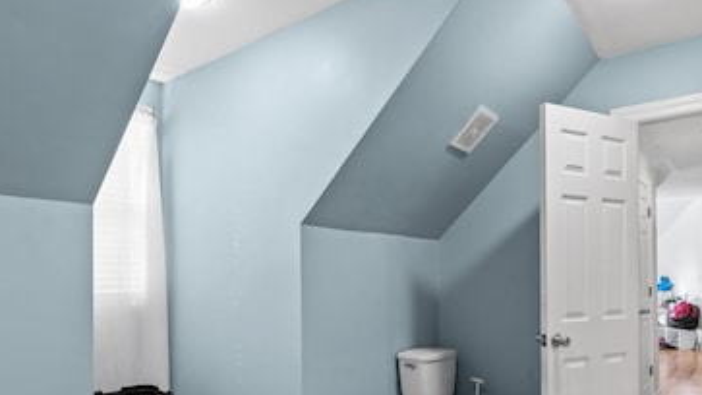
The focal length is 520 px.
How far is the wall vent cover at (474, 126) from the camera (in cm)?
269.9
